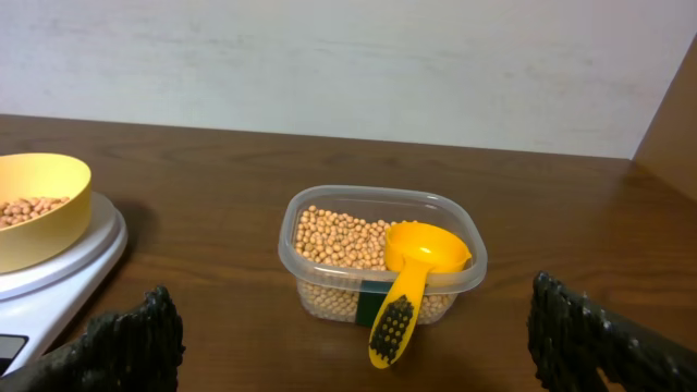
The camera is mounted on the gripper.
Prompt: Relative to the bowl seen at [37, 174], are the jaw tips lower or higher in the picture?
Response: lower

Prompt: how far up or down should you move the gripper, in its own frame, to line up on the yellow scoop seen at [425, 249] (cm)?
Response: down by 9.6 centimeters

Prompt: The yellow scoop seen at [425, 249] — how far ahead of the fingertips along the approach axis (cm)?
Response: roughly 18.2 centimeters

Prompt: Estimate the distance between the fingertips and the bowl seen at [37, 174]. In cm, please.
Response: roughly 35.6 centimeters

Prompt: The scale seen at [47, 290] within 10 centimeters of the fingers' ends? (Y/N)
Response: N

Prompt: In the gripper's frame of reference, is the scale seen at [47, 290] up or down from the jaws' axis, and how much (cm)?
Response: down by 10.6 centimeters

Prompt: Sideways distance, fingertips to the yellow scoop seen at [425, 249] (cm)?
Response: right by 6.7 centimeters

